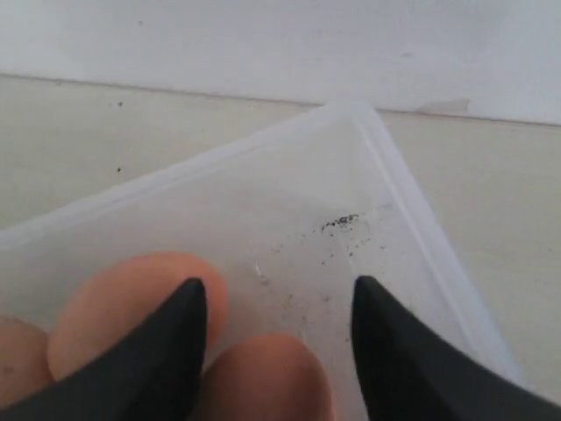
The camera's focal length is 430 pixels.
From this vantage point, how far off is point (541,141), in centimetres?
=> I'd estimate 15.9cm.
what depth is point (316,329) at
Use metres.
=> 0.148m, roughly.
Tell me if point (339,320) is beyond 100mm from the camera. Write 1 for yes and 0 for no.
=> 1
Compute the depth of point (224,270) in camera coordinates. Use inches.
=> 6.6in or so.
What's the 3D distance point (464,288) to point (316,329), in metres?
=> Looks like 0.051m.
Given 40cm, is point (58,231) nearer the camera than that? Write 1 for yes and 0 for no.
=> 1
